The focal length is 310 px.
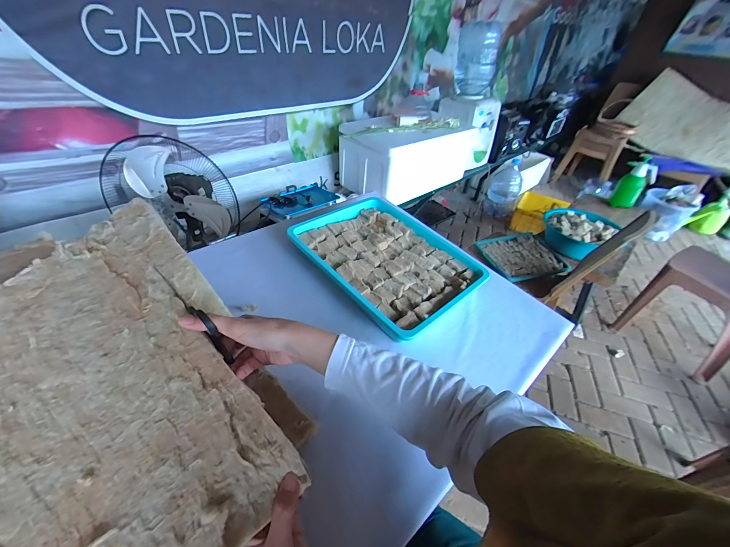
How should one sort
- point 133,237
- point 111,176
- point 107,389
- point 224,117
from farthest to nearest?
point 224,117
point 111,176
point 133,237
point 107,389

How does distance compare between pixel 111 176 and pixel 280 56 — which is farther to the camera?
pixel 280 56

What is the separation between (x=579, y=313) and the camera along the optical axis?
5.600ft

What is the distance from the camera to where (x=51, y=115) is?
106.2 centimetres

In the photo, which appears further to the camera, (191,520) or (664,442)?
(664,442)

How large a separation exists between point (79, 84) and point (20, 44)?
0.481 feet

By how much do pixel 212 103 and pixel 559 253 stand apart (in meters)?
1.67

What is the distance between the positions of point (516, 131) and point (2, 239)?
8.673 ft

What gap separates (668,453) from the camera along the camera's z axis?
3.857 ft

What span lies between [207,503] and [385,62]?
7.002ft

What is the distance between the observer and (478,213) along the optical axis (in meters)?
2.46

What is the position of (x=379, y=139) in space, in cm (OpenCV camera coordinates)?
(6.9, -63.5, 145.7)

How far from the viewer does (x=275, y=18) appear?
1325 mm

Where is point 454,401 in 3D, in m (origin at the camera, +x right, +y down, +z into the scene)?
(0.095, 0.135, 0.326)

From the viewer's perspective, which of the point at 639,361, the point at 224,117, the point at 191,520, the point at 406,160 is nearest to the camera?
the point at 191,520

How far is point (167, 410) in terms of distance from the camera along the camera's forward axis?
323 millimetres

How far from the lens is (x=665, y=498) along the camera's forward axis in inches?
6.94

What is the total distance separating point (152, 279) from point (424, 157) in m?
2.04

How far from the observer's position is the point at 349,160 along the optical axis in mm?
1643

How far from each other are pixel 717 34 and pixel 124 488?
307.5 cm

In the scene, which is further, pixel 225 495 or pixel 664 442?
pixel 664 442

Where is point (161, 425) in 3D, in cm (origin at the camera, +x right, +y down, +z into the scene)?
(-20.8, 15.5, 31.5)

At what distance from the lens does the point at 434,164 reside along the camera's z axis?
6.922ft
